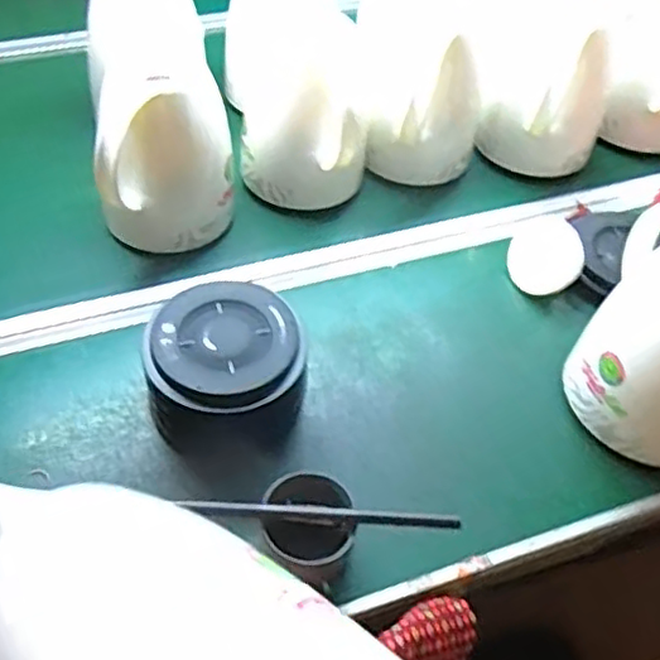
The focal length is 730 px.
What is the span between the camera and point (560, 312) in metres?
0.824

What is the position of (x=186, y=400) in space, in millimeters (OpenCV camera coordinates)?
(-123, 60, 619)

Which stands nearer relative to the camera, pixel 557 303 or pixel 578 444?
pixel 578 444

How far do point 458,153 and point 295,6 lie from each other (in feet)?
0.982

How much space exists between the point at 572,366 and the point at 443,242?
22.3 cm

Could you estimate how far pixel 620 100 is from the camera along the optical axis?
0.958 metres

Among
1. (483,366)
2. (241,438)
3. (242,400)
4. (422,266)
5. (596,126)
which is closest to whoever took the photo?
(242,400)

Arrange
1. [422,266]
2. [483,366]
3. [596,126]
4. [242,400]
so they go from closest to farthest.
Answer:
[242,400] < [483,366] < [422,266] < [596,126]

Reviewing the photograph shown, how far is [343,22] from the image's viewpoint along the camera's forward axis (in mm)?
1005

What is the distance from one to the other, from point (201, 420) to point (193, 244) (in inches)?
9.16

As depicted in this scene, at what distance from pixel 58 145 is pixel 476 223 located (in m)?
0.522

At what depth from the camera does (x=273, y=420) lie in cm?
67.4

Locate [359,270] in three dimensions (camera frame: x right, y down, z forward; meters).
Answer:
(0.032, -0.069, 0.842)

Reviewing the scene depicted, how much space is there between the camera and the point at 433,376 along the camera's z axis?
0.757 m

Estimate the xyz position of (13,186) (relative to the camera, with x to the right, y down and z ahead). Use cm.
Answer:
(-37.1, -16.8, 82.4)

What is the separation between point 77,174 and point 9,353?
0.240 m

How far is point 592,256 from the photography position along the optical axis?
0.850 meters

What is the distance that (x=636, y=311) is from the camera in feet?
2.142

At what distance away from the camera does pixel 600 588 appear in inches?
42.89

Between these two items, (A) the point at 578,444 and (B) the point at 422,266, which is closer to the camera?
(A) the point at 578,444

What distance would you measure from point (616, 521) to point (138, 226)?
54.6 centimetres

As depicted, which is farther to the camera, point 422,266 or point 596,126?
point 596,126

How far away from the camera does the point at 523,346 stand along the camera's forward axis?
789 mm
